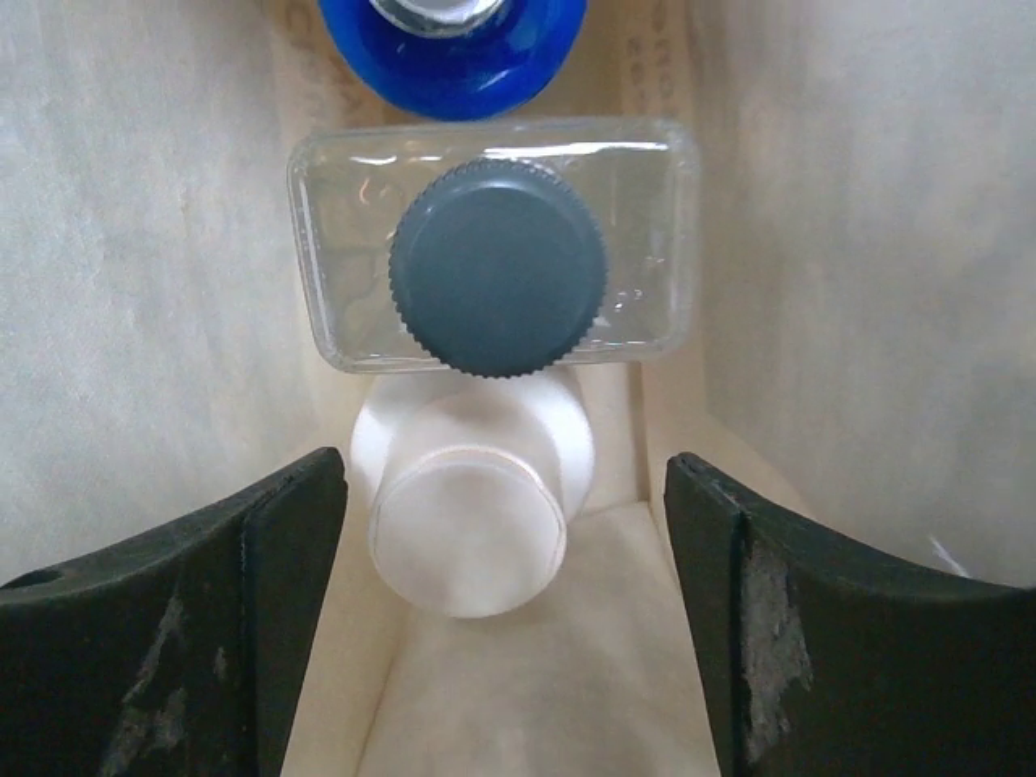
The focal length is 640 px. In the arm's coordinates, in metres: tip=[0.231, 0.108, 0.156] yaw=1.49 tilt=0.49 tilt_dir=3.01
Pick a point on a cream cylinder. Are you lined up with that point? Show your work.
Cream cylinder: at (470, 520)
Where the gripper would land: (517, 455)
Gap right in the picture ≈ -0.011 m
Gap up in the picture ≈ -0.012 m
Picture right, in the arm's axes = (cos(yaw), sin(yaw)) = (cos(1.49), sin(1.49)) = (0.081, 0.997)
Picture up, in the arm's axes = (-sin(yaw), cos(yaw)) = (-0.997, 0.081)
Move = gap right × picture right + gap up × picture up = -0.011 × (0.081, 0.997) + (-0.012) × (-0.997, 0.081) = (0.011, -0.012) m
Target = tip + move = (0.231, 0.108) + (0.011, -0.012) = (0.242, 0.096) m
Length of the move = √(0.011² + (-0.012)²) = 0.016 m
Lined up (within 0.02 m)? 0.016 < 0.02, so yes
